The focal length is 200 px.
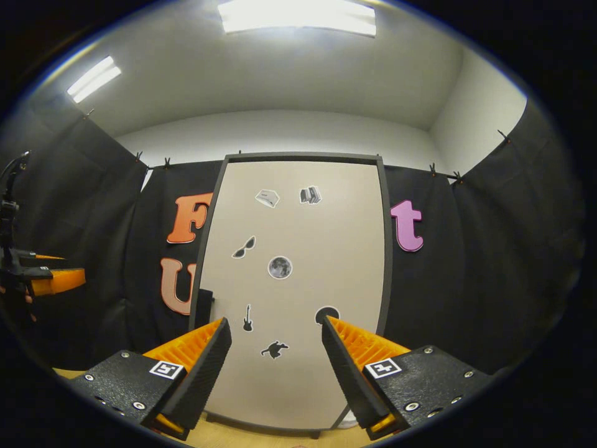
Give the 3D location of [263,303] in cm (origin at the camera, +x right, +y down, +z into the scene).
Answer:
(-5.9, 16.2, 32.9)

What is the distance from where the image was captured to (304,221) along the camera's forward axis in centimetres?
38.4

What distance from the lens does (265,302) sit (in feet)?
1.082

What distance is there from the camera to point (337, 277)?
1.103 ft

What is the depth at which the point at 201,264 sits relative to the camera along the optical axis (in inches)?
14.14

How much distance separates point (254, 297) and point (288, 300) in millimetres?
62

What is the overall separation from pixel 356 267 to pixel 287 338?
0.188m

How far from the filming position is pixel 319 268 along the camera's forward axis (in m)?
0.346

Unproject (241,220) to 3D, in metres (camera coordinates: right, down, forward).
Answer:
(-0.115, -0.008, 0.394)

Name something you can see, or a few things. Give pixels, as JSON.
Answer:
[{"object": "handle", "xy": [205, 303]}]

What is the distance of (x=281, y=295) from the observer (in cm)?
33.3

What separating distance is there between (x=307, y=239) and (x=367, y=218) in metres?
0.126

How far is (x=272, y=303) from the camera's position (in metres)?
0.328

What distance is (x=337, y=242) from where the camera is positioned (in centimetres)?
36.1

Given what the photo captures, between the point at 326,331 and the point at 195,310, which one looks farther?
the point at 195,310

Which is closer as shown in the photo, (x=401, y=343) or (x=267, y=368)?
(x=267, y=368)

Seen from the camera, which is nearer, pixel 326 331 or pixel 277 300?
pixel 326 331

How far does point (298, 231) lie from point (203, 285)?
22.4cm
